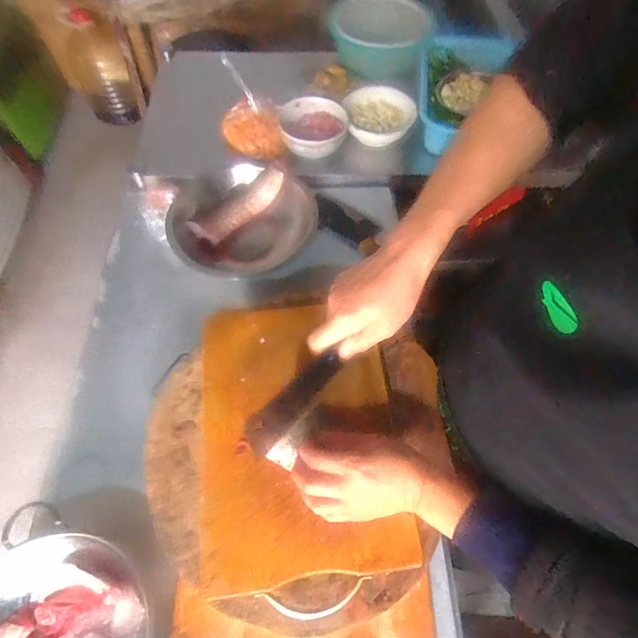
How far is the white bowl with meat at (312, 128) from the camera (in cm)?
85.9
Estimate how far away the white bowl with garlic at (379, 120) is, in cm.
89.6
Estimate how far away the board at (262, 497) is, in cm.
51.3
